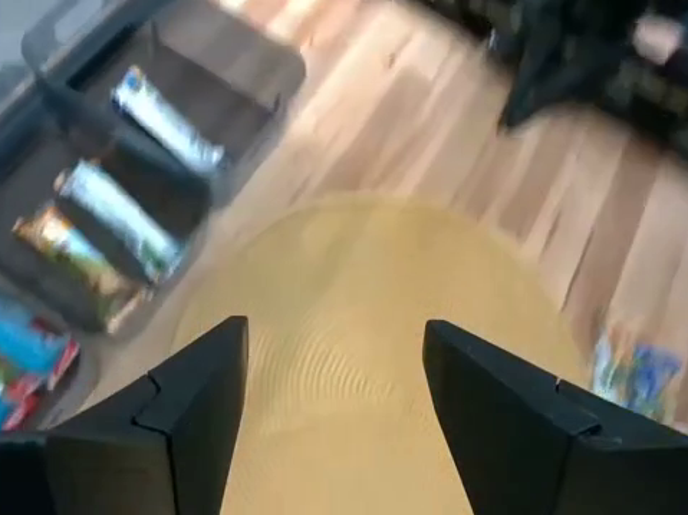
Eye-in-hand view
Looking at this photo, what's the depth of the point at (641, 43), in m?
0.334 m.
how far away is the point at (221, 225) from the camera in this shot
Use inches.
16.1 in.
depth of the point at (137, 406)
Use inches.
2.5 in.
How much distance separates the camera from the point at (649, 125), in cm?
54.2 cm.
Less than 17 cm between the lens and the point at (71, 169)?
No.
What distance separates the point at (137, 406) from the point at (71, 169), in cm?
40.3 cm.
